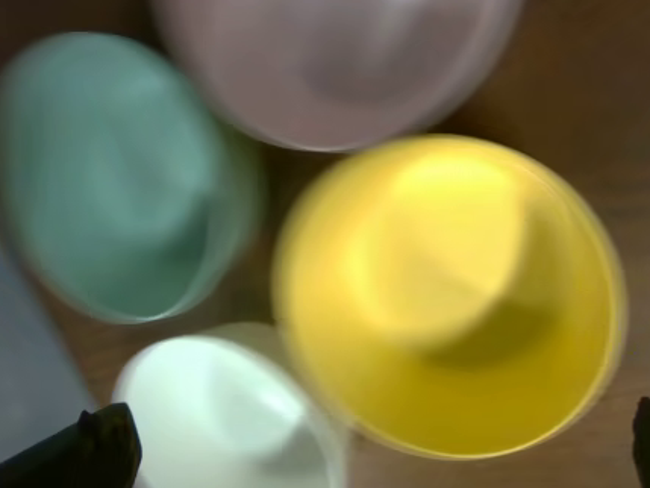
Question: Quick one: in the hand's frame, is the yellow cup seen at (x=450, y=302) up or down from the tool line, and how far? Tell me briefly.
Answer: You'd move 4.0 centimeters down.

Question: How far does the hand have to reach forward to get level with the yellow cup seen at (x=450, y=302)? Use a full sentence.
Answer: The yellow cup seen at (x=450, y=302) lies ahead of the gripper tips, along the gripper axis, by 11.6 centimeters.

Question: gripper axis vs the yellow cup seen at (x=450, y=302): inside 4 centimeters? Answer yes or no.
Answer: No

